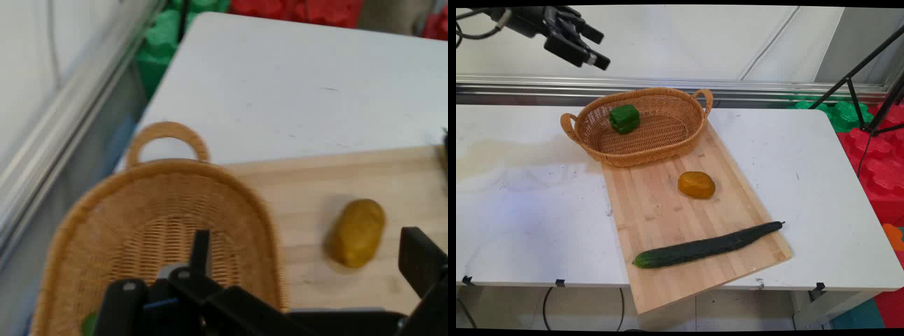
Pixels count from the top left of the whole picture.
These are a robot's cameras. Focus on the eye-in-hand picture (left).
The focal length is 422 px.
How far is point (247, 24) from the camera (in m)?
0.840
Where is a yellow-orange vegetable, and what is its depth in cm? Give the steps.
Location: (359, 233)
Endpoints: (341, 264), (373, 200)
Size in the image = √((373 − 341)² + (264 − 200)²) = 72 px
Physical size ≈ 8.9 cm
Depth = focal length × physical size ÷ size in the image = 422 × 8.9 ÷ 72 = 52.2 cm
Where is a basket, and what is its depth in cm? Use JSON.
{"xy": [161, 217], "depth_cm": 57.1}
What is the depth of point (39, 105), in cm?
69.4
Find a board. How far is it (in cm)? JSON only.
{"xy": [315, 195], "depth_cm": 59.4}
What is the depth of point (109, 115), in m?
0.891
